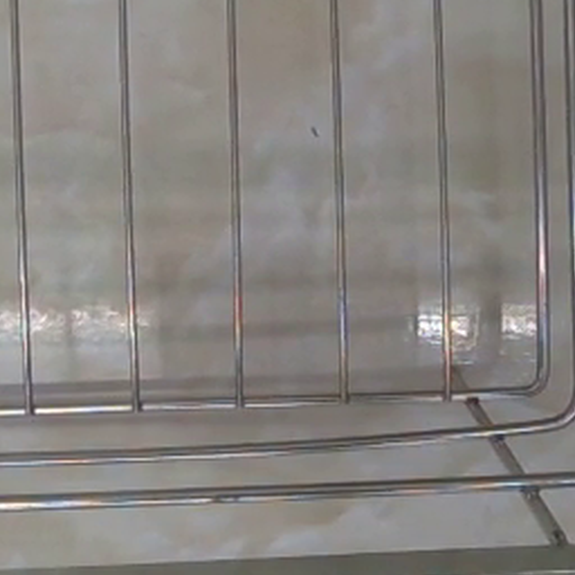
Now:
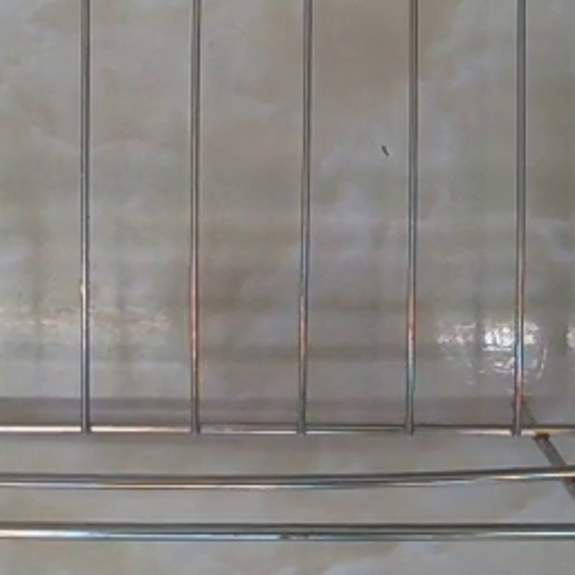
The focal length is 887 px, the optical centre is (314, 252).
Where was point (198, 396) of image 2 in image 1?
[140, 375]
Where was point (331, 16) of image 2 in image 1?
[257, 3]
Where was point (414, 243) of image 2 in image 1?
[346, 221]
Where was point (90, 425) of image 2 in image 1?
[36, 408]
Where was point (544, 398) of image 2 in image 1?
[476, 365]
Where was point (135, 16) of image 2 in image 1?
[66, 9]
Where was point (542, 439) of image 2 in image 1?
[472, 402]
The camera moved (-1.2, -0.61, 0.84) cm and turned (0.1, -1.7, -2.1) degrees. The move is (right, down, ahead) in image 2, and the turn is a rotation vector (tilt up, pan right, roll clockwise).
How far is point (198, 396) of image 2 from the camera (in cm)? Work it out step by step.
Match in image 1: (140, 375)
Lens distortion: small
With the camera's turn undone = (140, 375) rotated by (-0.1, 1.7, 2.1) degrees = (163, 370)
Parallax in x = 163 − 198 = -35 px
Pixels from centre = 163 − 314 = -151 px
Depth = (focal length × move right − pixels from centre × move ahead) / parallax = (887 × (-1.2) − (-151) × 0.84) / (-35) = (-1064.4 − (-126.84)) / (-35) = -937.56 / (-35) = 26.8 cm
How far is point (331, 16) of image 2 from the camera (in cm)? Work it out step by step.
Match in image 1: (257, 3)
Lens distortion: small
With the camera's turn undone = (257, 3) rotated by (-0.1, 1.7, 2.1) degrees = (293, 4)
Parallax in x = 293 − 331 = -38 px
Pixels from centre = 293 − 314 = -21 px
Depth = (focal length × move right − pixels from centre × move ahead) / parallax = (887 × (-1.2) − (-21) × 0.84) / (-38) = (-1064.4 − (-17.64)) / (-38) = -1046.76 / (-38) = 27.5 cm
